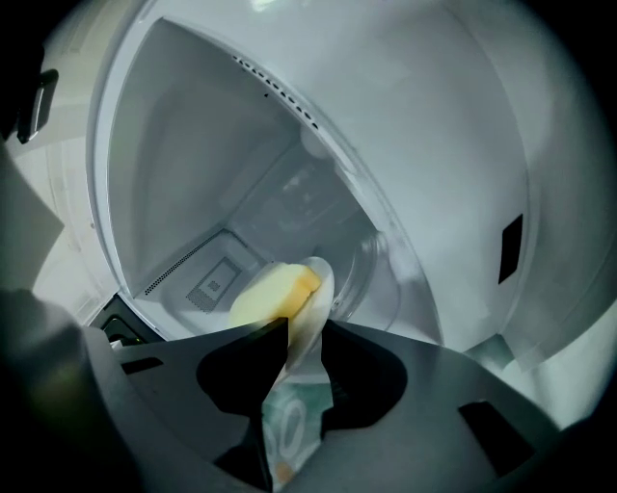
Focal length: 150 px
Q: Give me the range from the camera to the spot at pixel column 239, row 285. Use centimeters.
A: 31.8
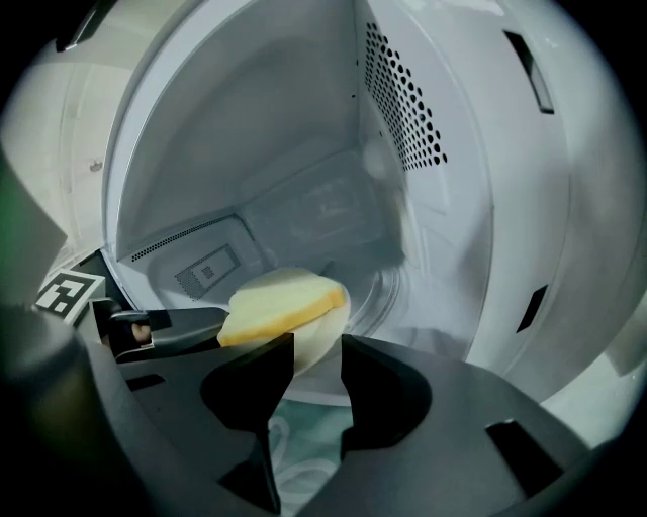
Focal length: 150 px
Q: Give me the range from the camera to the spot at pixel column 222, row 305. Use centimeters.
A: 24.7
